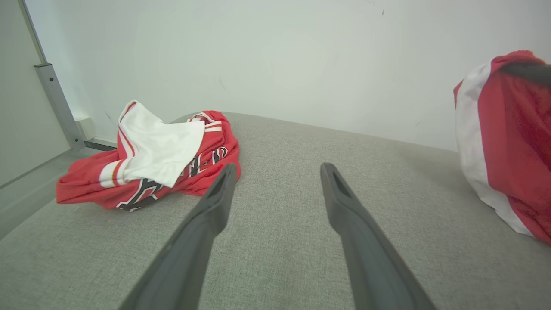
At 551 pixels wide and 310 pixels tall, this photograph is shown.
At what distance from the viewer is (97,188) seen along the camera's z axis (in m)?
0.189

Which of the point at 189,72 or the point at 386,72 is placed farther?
the point at 189,72

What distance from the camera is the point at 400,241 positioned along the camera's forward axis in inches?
8.50

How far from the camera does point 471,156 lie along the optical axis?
26.4 cm

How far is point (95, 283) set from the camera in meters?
0.166

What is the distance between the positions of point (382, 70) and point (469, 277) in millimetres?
503

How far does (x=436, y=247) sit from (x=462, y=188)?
5.71 inches

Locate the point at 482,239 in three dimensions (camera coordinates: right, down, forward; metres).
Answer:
(0.232, 0.086, 0.224)

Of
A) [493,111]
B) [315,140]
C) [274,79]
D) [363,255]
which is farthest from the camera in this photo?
[274,79]

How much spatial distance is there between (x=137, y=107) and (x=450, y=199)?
0.446m

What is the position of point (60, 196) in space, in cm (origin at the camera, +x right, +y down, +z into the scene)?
(-19.6, 3.0, 17.7)

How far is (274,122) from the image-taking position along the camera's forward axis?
0.468 metres

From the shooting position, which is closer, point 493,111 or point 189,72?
point 493,111

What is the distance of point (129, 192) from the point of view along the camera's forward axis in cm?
20.4

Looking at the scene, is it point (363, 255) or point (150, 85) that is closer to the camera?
point (363, 255)

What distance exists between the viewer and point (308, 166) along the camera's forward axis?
312 mm

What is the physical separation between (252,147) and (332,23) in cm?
40.0

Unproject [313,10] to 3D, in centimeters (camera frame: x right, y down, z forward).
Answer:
(8.9, -37.8, 49.9)

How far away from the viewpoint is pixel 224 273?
0.182 m

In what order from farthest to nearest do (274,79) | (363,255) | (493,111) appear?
(274,79) > (493,111) > (363,255)

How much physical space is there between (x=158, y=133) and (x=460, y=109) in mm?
396

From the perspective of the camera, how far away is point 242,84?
622mm

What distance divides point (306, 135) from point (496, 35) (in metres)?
0.518
